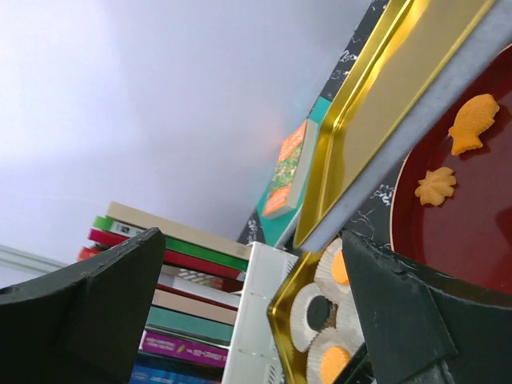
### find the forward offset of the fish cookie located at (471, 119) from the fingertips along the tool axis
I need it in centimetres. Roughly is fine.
18 centimetres

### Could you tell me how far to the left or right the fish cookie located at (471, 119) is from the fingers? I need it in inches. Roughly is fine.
right by 9 inches

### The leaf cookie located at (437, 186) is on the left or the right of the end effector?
right

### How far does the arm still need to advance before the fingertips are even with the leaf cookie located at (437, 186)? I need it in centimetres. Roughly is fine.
14 centimetres

